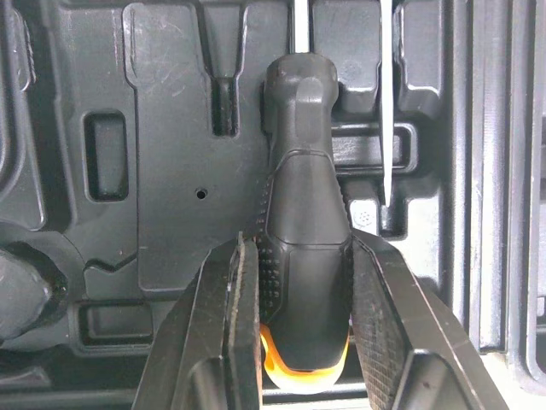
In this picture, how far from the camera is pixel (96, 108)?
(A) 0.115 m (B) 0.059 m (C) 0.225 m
A
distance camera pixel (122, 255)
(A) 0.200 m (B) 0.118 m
B
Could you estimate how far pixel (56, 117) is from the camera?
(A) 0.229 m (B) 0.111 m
B
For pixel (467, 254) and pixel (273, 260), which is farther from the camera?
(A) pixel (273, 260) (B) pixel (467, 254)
B
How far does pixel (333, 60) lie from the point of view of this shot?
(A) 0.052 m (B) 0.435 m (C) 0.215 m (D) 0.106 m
D
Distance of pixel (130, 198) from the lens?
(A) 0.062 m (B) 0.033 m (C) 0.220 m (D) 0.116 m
D
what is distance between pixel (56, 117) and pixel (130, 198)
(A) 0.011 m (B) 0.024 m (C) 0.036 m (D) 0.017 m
C
